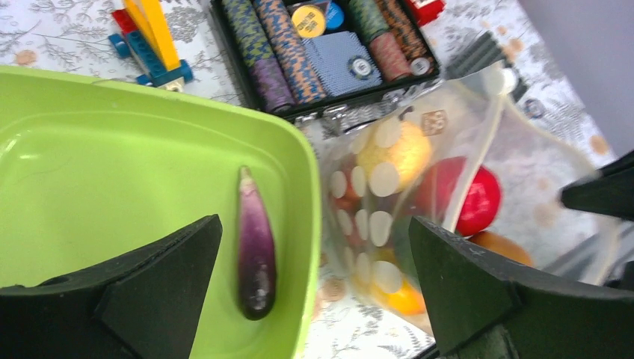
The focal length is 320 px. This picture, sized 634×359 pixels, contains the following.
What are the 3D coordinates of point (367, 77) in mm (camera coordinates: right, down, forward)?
(69, -149, 453)

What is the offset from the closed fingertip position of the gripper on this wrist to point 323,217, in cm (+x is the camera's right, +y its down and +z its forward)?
(0.8, 2.5, 25.7)

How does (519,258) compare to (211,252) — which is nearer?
(211,252)

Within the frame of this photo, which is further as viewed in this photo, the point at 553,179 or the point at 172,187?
the point at 553,179

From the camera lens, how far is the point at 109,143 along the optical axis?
36.2 cm

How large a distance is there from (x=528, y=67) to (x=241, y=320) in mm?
651

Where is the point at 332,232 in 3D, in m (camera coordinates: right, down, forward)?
(0.017, 0.060, 0.394)

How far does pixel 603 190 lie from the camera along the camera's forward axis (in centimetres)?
21.5

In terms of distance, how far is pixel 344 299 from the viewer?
0.387 m

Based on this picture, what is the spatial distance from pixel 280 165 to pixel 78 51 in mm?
282

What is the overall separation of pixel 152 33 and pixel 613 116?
0.778 m

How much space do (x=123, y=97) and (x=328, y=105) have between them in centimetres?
22.9

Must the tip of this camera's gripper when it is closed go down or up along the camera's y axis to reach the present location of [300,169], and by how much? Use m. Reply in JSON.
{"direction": "up", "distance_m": 0.034}

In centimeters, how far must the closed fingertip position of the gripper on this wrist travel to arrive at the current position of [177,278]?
6.4

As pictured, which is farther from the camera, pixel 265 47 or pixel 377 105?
pixel 377 105

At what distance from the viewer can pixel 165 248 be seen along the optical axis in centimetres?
10.0

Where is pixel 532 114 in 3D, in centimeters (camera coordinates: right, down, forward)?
(37.9, -12.2, 56.3)

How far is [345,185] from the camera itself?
0.337 m

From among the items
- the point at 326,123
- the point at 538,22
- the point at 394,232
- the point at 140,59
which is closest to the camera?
the point at 394,232

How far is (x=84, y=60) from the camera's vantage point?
0.386 metres

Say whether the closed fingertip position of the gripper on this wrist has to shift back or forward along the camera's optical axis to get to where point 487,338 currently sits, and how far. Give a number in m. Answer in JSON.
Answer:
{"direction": "back", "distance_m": 0.068}

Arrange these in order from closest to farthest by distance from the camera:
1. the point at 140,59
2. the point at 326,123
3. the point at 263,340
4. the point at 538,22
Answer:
1. the point at 263,340
2. the point at 140,59
3. the point at 326,123
4. the point at 538,22

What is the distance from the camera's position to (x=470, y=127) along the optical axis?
21.6 cm

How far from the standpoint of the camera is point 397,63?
0.454 m

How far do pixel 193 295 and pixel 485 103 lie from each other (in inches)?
8.07

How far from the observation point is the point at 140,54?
360mm
